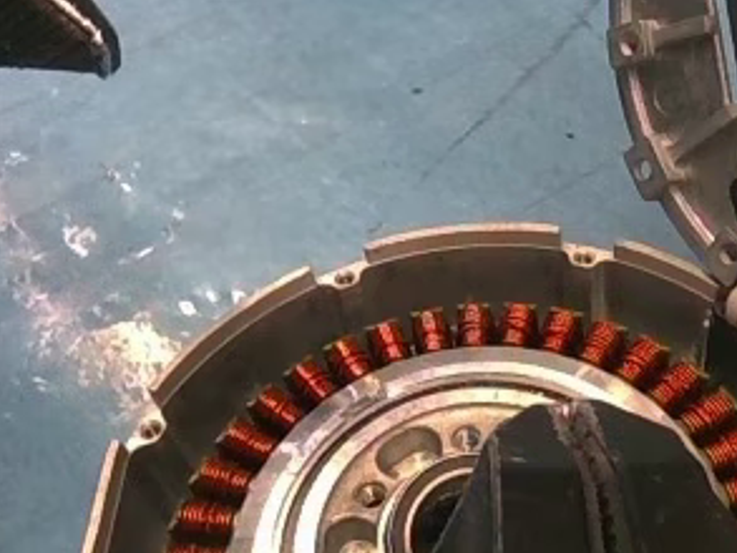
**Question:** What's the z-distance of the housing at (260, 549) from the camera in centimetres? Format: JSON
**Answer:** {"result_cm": 12}

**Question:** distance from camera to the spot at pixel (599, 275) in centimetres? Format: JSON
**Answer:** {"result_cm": 14}

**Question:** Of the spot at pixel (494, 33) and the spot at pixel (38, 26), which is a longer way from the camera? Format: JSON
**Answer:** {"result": "spot at pixel (494, 33)"}

